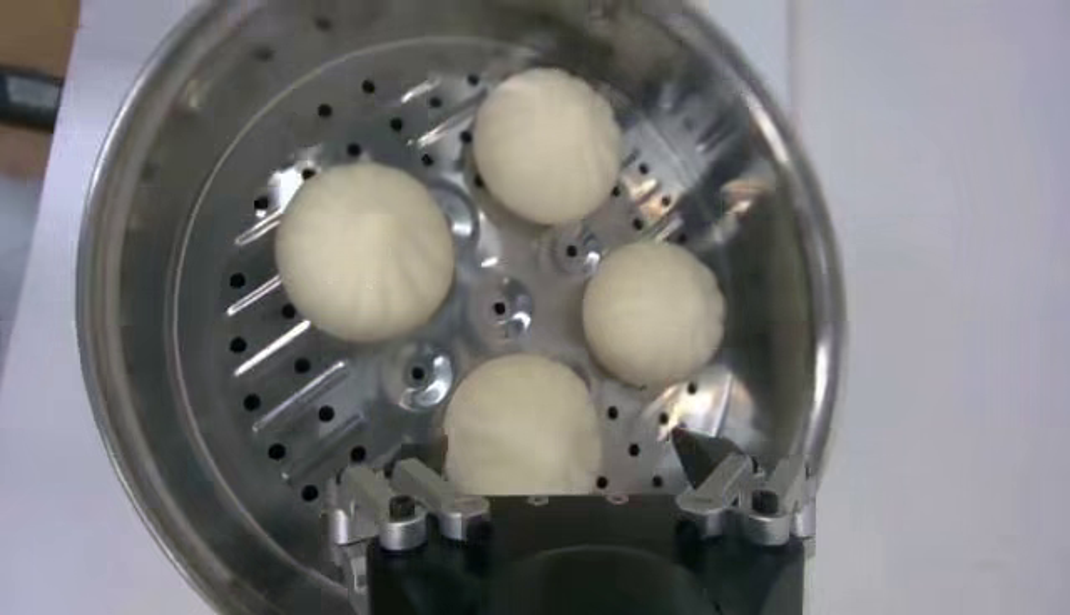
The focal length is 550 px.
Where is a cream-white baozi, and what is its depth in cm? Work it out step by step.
Pixel: (361, 239)
Opposite edges: (324, 172), (404, 332)
Span in the image = √((404 - 324)² + (332 - 172)²) = 179 px
True span ≈ 6.8 cm
Depth = focal length × true span / span in the image = 550 × 6.8 / 179 = 20.9 cm
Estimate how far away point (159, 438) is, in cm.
17.8
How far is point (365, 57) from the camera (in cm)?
26.2
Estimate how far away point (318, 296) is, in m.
0.202
